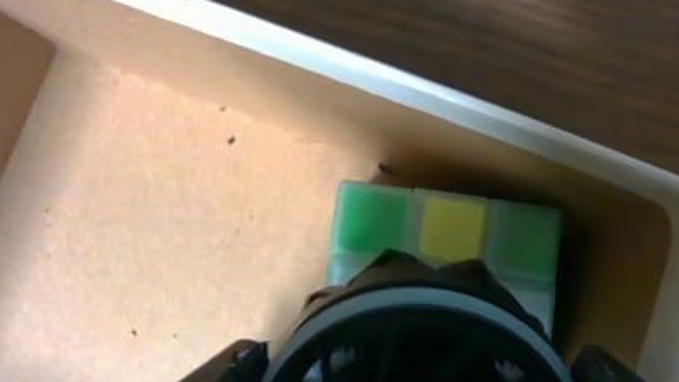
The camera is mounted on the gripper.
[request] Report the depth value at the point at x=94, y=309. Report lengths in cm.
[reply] 19.6 cm.
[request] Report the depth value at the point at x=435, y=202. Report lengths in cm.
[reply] 13.4 cm.
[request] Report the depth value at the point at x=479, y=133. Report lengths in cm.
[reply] 9.8 cm.
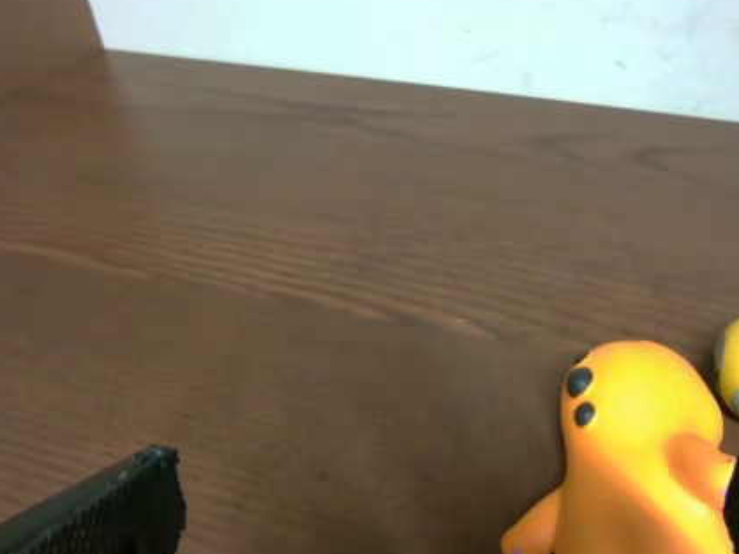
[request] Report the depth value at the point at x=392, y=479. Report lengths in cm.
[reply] 26.0 cm.
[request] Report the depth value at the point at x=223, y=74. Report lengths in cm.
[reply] 64.5 cm.
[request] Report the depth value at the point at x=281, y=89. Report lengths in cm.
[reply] 61.0 cm.
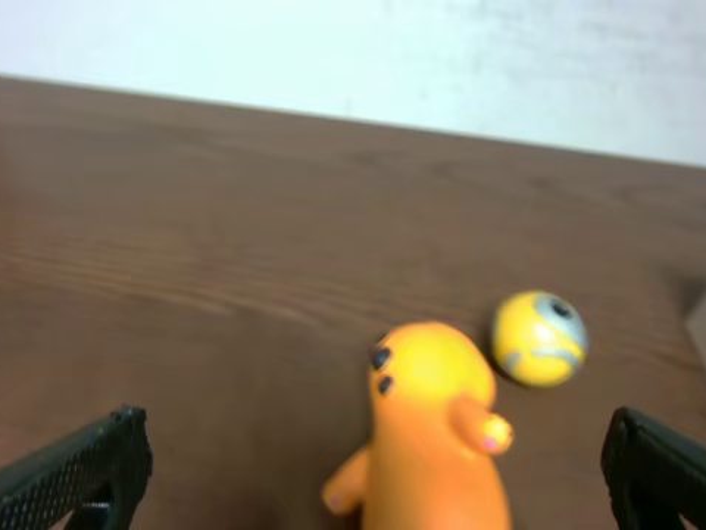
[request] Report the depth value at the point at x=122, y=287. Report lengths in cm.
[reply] 34.5 cm.
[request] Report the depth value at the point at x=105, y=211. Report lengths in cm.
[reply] 41.4 cm.
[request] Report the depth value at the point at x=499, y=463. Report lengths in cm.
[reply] 26.2 cm.
